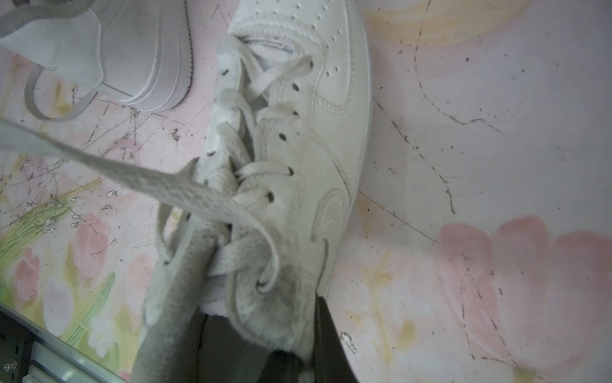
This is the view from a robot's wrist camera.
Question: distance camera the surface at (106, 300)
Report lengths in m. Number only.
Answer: 0.253

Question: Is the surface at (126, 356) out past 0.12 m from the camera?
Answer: yes

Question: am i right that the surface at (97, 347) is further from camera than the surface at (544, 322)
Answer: yes

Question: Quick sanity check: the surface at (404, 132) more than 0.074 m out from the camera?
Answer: yes

